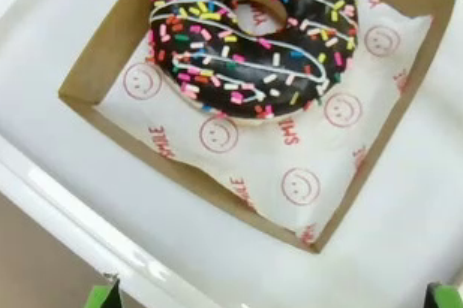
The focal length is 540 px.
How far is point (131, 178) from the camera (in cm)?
23.7
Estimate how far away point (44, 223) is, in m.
0.215
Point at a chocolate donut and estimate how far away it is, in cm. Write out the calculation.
Position in the image: (243, 75)
Edge pixels: (150, 21), (357, 21)
Span in pixels = 357 − 150 = 207 px
Real span ≈ 8.9 cm
Distance = focal length × real span / span in pixels = 540 × 8.9 / 207 = 23.2 cm
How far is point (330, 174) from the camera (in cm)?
24.3
